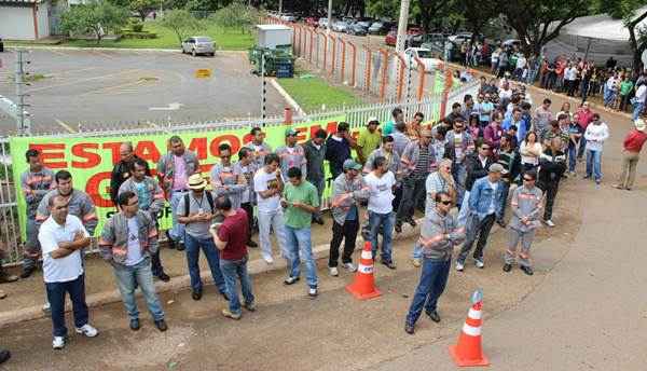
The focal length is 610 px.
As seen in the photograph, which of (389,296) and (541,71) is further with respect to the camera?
(541,71)

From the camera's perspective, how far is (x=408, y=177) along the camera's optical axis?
9.77m

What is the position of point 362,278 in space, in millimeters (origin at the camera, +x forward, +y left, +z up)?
(7852, -508, -1203)

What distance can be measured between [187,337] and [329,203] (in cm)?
464

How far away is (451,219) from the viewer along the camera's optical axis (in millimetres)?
6766

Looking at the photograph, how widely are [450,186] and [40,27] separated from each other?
46.3m

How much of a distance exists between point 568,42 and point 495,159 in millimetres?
28173

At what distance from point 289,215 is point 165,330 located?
2.02 m

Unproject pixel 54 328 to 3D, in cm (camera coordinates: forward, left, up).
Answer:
(641, 283, -150)

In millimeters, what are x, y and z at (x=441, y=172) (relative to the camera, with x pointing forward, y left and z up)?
(8594, -1667, 190)

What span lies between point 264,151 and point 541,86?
23246 mm

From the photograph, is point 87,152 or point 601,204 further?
point 601,204

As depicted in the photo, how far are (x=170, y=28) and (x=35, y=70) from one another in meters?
20.0

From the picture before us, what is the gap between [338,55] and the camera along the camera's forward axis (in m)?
30.2

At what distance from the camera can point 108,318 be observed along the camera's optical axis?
711 cm

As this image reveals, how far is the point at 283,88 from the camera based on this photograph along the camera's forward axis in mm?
26609

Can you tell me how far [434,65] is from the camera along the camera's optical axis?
1140 inches

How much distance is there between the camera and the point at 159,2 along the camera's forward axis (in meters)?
68.4

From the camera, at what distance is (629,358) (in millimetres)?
6723

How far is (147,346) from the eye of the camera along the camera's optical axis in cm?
657

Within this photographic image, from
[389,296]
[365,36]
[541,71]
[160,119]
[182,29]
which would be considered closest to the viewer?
[389,296]

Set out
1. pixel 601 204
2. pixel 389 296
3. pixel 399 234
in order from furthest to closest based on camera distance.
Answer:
pixel 601 204 → pixel 399 234 → pixel 389 296

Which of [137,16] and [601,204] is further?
[137,16]
